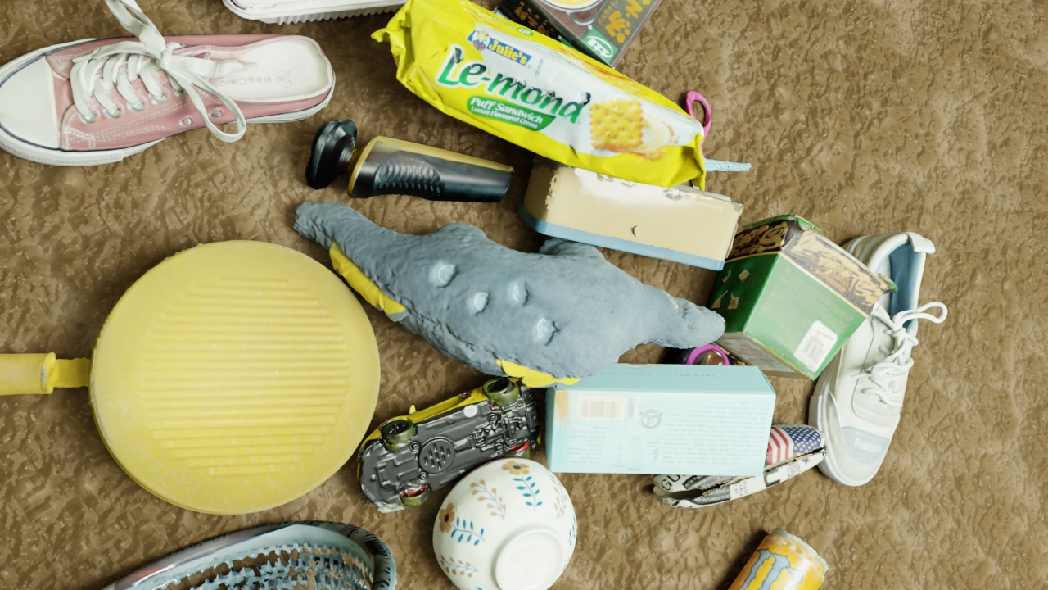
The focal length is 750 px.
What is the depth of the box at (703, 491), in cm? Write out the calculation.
Edge pixels: (660, 501), (822, 434)
Physical span across the view ≈ 15.1 cm
Span in the image = √((822 - 660)² + (501 - 434)²) = 175 px
Depth = focal length × physical span / span in the image = 750 × 15.1 / 175 = 64.7 cm
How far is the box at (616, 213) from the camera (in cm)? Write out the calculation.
Edge pixels: (526, 191), (734, 234)
Physical span across the view ≈ 17.5 cm
Span in the image = √((734 - 526)² + (234 - 191)²) = 212 px
Depth = focal length × physical span / span in the image = 750 × 17.5 / 212 = 61.9 cm
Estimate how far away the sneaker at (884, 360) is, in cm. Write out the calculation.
Edge pixels: (907, 232), (852, 487)
Physical span across the view ≈ 24.0 cm
Span in the image = √((907 - 852)² + (487 - 232)²) = 261 px
Depth = focal length × physical span / span in the image = 750 × 24.0 / 261 = 69.0 cm
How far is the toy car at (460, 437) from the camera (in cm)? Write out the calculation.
Edge pixels: (359, 482), (536, 400)
Physical span across the view ≈ 15.2 cm
Span in the image = √((536 - 359)² + (482 - 400)²) = 195 px
Depth = focal length × physical span / span in the image = 750 × 15.2 / 195 = 58.5 cm
